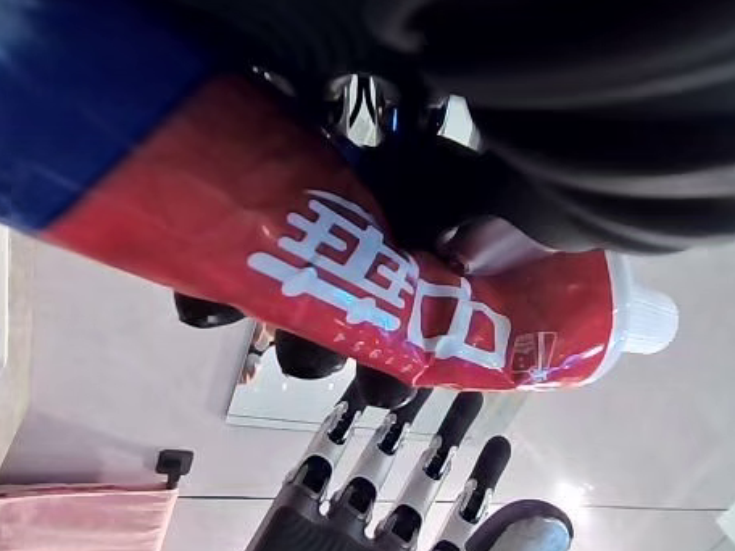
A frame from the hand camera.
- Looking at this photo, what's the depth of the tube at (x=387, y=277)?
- ~90 mm
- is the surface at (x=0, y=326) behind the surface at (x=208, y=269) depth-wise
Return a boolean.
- true
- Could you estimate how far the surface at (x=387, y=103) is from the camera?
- ~93 mm
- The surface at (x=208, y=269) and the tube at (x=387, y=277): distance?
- ~32 mm
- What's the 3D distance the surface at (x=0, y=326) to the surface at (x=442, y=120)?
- ~575 mm
